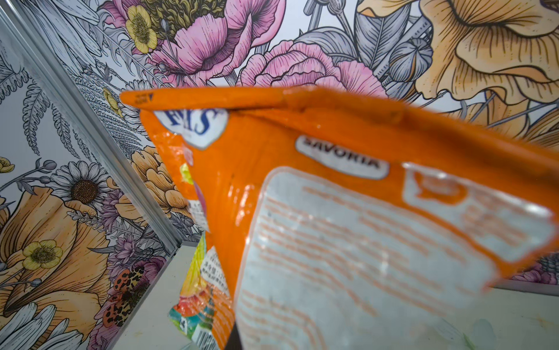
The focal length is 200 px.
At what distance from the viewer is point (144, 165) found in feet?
1.704

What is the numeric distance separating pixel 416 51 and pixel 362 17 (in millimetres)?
83

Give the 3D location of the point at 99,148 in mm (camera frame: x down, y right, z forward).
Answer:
(-80, -434, 484)

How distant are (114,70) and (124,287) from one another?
1.712 ft

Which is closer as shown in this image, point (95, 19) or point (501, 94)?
point (501, 94)

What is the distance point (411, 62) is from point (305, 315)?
333 mm

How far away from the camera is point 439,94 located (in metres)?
0.277

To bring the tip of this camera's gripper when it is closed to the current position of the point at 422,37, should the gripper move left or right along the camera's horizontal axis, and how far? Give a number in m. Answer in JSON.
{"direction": "right", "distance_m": 0.187}

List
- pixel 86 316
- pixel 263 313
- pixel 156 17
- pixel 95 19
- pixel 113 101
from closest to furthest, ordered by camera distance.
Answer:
1. pixel 263 313
2. pixel 156 17
3. pixel 95 19
4. pixel 113 101
5. pixel 86 316

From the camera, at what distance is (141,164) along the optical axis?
0.521m

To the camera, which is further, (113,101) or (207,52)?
(113,101)

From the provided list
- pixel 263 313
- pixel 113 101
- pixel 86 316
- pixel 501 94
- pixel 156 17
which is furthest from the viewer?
pixel 86 316

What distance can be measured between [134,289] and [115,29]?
0.609 m

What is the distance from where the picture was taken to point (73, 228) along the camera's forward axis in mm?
449

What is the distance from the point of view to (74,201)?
45.0 cm

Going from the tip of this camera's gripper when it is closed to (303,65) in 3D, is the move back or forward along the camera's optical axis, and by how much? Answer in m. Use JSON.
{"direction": "forward", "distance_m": 0.204}

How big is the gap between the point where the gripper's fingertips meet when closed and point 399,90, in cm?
31.7

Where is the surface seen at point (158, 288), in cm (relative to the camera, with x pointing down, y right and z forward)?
(28.8, -34.0, 57.1)

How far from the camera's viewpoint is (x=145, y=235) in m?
0.609

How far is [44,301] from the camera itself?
1.330ft

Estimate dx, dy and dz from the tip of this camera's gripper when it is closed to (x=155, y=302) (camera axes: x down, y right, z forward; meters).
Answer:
(0.258, -0.329, 0.445)

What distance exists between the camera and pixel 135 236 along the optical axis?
58.1cm

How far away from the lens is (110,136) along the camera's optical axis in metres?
0.488

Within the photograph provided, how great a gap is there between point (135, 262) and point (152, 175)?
0.257 m

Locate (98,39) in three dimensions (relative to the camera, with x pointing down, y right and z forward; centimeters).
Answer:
(-24.2, -32.0, 35.5)

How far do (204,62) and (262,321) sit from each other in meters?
0.379

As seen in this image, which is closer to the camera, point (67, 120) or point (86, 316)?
point (67, 120)
